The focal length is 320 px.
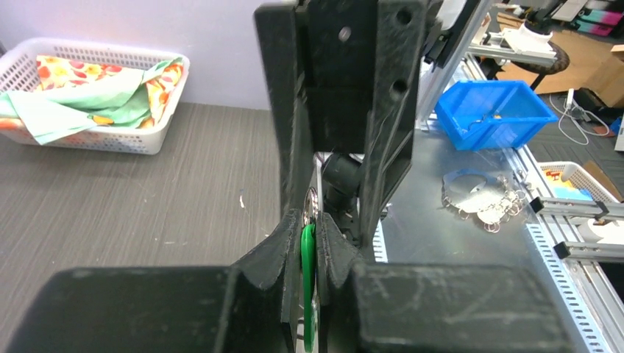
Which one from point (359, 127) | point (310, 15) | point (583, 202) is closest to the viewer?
point (310, 15)

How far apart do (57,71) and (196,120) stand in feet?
0.99

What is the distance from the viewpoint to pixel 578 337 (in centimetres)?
55.1

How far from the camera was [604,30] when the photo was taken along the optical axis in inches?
145.41

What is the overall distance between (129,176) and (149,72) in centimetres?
21.0

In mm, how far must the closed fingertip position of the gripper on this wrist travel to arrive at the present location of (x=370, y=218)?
33

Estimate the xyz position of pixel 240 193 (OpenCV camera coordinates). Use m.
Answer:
(-0.142, 0.031, 0.641)

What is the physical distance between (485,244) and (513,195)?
17.7 cm

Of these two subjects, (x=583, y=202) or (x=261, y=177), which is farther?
(x=583, y=202)

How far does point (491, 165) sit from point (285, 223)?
0.82 m

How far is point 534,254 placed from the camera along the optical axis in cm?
65.1

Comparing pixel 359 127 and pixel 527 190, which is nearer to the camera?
pixel 359 127

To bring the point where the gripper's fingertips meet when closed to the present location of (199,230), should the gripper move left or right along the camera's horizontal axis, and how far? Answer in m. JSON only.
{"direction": "left", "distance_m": 0.203}

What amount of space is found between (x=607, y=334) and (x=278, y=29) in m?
0.77

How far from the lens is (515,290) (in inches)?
1.29

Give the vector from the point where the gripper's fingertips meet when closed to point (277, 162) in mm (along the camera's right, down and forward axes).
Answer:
(-74, -54, 557)

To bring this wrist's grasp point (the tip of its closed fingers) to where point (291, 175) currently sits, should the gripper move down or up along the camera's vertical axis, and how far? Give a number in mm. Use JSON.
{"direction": "up", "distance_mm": 19}

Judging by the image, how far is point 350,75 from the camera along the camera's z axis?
0.607ft

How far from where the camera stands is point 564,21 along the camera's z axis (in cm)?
365.1

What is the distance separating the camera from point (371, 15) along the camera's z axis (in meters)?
0.16

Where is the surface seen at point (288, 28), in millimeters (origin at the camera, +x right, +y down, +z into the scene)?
(-12, -77, 163)

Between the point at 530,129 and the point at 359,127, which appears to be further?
the point at 530,129

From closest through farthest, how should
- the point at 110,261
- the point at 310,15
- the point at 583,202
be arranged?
the point at 310,15 < the point at 110,261 < the point at 583,202

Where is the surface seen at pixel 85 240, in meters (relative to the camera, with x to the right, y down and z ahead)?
(-0.384, 0.106, 0.534)

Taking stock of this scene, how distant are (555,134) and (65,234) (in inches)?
113.70

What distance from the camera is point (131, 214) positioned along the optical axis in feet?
1.89

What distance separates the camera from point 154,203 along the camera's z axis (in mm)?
598
